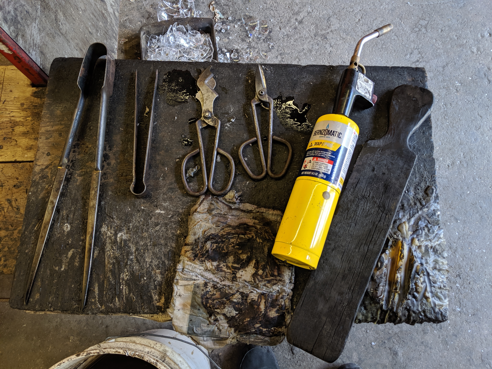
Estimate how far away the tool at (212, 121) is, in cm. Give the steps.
Edge pixels: (211, 66), (211, 192)
Physical span parallel to the image plane ~ 22.3 cm
Span in the image = 192 - 66 = 126 px
Focal length ~ 380 px
Distance = focal length * physical span / span in the image = 380 * 22.3 / 126 = 67.3 cm
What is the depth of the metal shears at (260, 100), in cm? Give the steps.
Edge pixels: (256, 69), (290, 161)
Physical span parallel to the image plane ~ 17.4 cm
Span in the image = sqrt((290 - 256)**2 + (161 - 69)**2) = 98 px
Distance = focal length * physical span / span in the image = 380 * 17.4 / 98 = 67.5 cm
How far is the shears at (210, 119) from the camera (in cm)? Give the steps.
Edge pixels: (210, 66), (210, 191)
Physical span parallel to the image plane ~ 22.1 cm
Span in the image = 191 - 66 = 125 px
Distance = focal length * physical span / span in the image = 380 * 22.1 / 125 = 67.2 cm
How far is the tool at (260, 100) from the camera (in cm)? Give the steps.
Edge pixels: (258, 64), (277, 178)
Physical span parallel to the image plane ~ 20.5 cm
Span in the image = sqrt((277 - 258)**2 + (178 - 64)**2) = 116 px
Distance = focal length * physical span / span in the image = 380 * 20.5 / 116 = 67.2 cm
